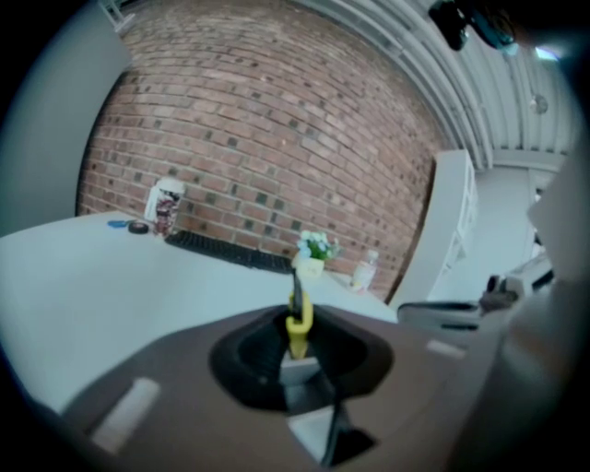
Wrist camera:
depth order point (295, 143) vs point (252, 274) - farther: Point (295, 143).
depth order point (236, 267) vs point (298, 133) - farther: Point (298, 133).
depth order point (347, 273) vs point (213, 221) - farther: Point (347, 273).
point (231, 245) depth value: 0.485m.
